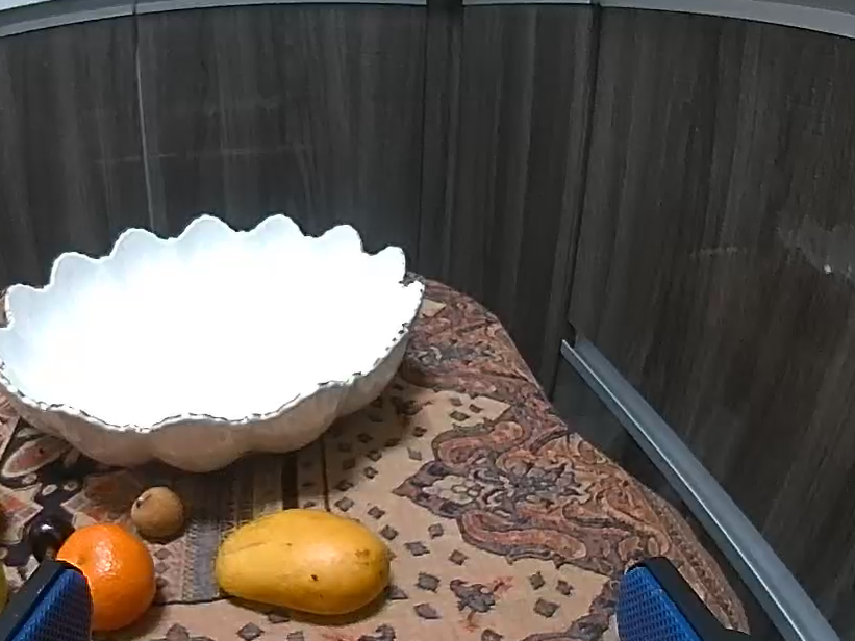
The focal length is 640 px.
Question: Out of the big white scalloped ceramic bowl and the mango, which one is the farther away?
Answer: The big white scalloped ceramic bowl.

Question: The mango: how wide?
Answer: 44mm.

